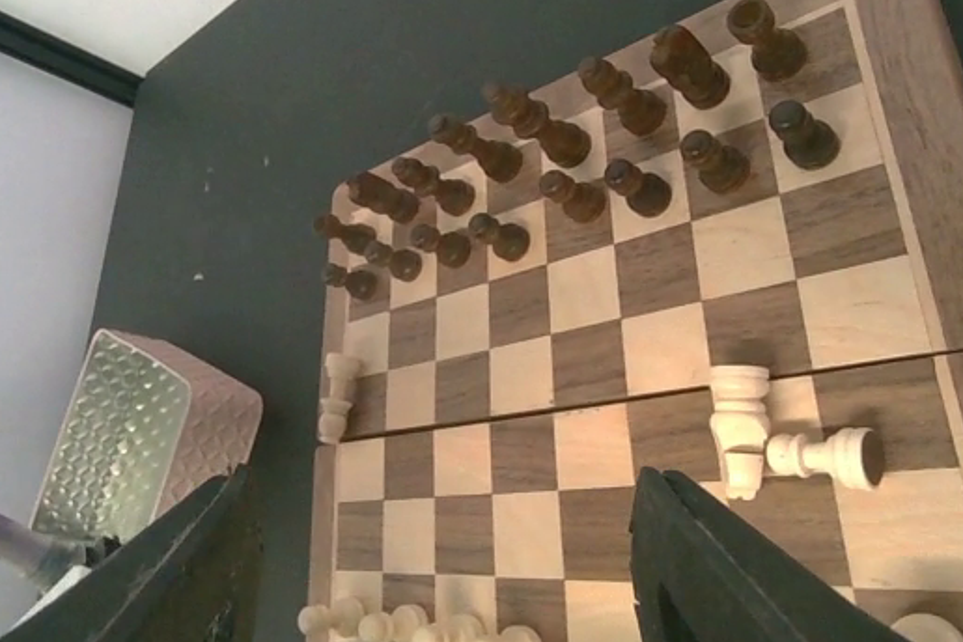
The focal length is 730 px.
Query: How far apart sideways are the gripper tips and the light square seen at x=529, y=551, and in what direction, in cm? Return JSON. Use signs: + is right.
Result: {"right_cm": 3.3}
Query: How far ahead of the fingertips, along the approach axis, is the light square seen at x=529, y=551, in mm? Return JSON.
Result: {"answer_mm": 121}
